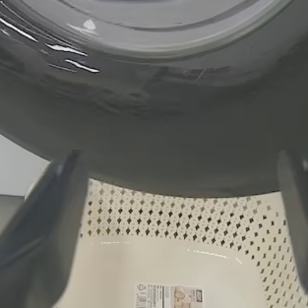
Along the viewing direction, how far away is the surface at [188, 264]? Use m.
That's 0.571 m.
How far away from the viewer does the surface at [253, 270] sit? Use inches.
Around 22.7 in.
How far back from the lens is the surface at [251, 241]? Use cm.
The surface at [251, 241] sits about 57.2 cm away.
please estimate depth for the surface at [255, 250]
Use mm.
Close to 575 mm.
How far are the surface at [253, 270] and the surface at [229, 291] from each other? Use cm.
Around 4.2 cm, point to point.
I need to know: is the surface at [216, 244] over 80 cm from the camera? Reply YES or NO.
NO
